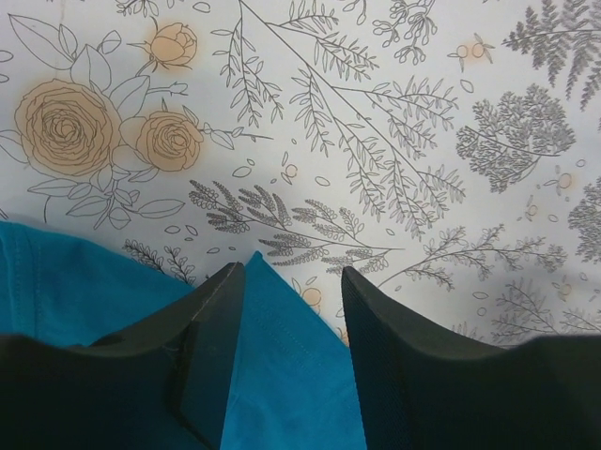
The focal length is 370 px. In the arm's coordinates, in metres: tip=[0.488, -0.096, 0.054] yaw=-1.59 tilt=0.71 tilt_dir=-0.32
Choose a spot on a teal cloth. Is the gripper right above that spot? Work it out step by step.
Teal cloth: at (69, 292)
Spot straight below the gripper: (272, 249)
Error right in the picture: about -0.091 m
Error up in the picture: about -0.011 m
Picture right, in the arm's axes = (cos(yaw), sin(yaw)) = (cos(-1.59), sin(-1.59)) = (-0.019, -1.000)
Picture up, in the arm's axes = (-sin(yaw), cos(yaw)) = (1.000, -0.019)
Move = error right * picture right + error up * picture up = -0.091 * (-0.019, -1.000) + (-0.011) * (1.000, -0.019) = (-0.009, 0.091) m
Goal = tip + move = (0.488, -0.096) + (-0.009, 0.091) = (0.479, -0.005) m
Distance to move = sqrt((-0.009)^2 + 0.091^2) = 0.091 m
Lined up (within 0.02 m)? 0.091 >= 0.02, so no
